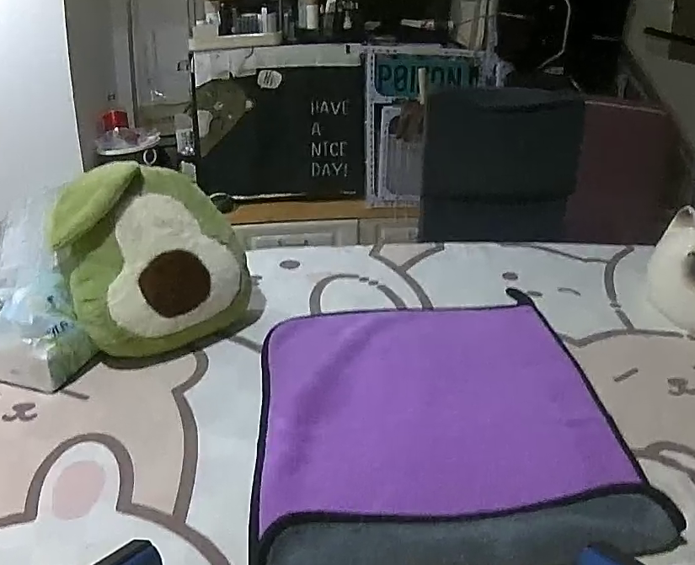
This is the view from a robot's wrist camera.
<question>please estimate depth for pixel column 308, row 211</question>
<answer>roughly 2.34 m</answer>
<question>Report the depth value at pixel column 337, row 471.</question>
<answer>roughly 0.44 m</answer>
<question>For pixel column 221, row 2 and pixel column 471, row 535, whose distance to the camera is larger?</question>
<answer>pixel column 221, row 2</answer>
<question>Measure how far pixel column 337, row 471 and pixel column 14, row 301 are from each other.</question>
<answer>roughly 0.34 m</answer>
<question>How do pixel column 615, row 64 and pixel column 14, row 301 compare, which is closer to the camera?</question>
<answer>pixel column 14, row 301</answer>
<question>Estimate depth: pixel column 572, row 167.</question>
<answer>roughly 1.43 m</answer>
